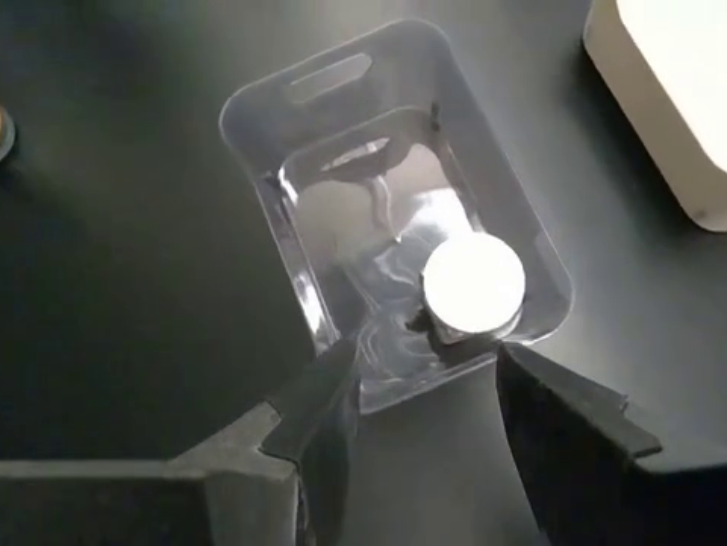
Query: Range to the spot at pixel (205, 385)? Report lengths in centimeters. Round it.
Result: 35
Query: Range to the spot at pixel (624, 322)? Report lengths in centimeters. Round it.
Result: 31
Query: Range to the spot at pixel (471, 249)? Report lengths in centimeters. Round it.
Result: 21
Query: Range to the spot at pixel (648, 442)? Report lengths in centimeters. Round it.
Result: 6
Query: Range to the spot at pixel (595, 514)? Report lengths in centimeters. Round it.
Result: 6
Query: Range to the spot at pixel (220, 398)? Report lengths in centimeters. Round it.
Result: 34
